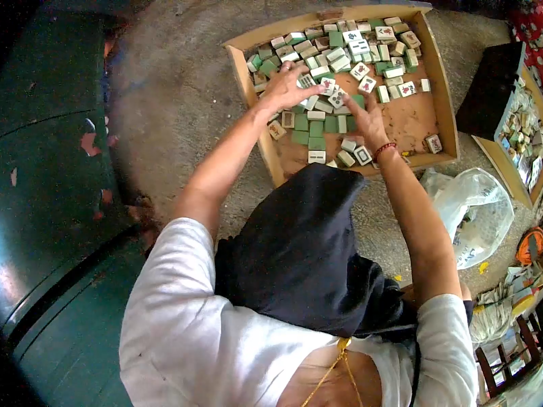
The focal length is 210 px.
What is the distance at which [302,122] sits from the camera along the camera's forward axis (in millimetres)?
442

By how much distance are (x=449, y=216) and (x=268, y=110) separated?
0.392m

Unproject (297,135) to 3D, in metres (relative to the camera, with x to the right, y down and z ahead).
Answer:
(0.057, -0.154, 0.452)

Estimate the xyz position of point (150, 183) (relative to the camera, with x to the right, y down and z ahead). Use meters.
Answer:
(-0.470, -0.073, 0.705)

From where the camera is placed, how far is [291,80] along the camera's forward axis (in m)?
0.338

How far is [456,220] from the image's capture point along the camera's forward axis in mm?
272

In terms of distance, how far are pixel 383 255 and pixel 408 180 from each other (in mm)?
340

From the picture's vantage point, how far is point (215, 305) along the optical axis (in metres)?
0.162

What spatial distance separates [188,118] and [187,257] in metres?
0.508

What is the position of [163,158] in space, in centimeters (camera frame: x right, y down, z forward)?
(-37.7, -15.3, 64.0)

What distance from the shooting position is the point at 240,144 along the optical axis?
12.43 inches

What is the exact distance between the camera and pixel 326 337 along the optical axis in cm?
17.1

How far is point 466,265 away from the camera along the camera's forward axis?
0.315 metres

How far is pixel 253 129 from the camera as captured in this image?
32.9cm

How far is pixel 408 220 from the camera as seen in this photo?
25.8 centimetres
